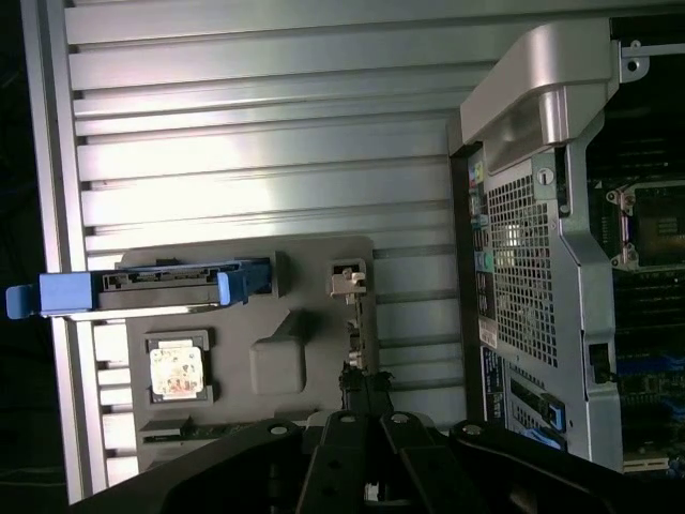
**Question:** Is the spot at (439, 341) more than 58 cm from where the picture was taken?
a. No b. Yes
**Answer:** a.

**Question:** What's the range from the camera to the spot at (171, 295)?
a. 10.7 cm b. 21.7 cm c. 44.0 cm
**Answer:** b.

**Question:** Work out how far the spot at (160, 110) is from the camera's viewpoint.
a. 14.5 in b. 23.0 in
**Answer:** a.

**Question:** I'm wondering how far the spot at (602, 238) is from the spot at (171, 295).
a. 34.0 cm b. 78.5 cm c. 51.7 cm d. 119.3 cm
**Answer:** a.

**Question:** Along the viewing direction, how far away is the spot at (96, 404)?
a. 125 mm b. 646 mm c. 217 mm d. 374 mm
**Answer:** d.

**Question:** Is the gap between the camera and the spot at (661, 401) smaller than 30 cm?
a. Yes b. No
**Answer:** b.

